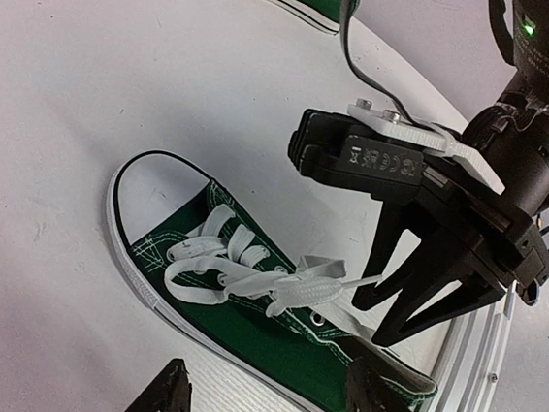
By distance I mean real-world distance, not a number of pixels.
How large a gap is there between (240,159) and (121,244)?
134 mm

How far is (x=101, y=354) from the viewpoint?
17.7 cm

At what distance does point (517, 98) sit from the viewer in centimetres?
14.3

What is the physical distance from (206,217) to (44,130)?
0.548 ft

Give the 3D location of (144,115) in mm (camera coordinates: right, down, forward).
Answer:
(-115, -80, 270)

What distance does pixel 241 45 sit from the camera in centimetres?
36.7

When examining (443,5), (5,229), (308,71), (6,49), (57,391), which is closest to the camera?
(57,391)

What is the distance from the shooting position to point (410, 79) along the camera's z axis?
0.504m

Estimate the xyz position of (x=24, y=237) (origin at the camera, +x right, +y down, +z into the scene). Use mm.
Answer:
(-176, 23, 186)

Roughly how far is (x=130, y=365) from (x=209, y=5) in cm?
42.8

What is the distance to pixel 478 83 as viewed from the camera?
0.497m

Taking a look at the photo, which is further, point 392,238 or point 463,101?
point 463,101

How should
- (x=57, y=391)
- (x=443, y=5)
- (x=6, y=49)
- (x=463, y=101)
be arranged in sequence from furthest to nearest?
1. (x=463, y=101)
2. (x=443, y=5)
3. (x=6, y=49)
4. (x=57, y=391)

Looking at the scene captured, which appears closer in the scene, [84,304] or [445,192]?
[445,192]

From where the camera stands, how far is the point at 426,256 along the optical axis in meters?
0.148

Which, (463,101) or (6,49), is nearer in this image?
(6,49)

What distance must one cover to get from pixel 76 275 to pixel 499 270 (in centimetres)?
24.7

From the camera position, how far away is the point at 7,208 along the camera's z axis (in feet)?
0.616

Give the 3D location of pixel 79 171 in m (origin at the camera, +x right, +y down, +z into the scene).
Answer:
(-0.151, -0.027, 0.224)

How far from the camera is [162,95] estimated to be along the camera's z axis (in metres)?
0.287

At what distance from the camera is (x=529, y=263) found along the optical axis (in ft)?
0.385

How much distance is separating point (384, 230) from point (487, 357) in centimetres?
24.3

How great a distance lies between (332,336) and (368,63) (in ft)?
1.394
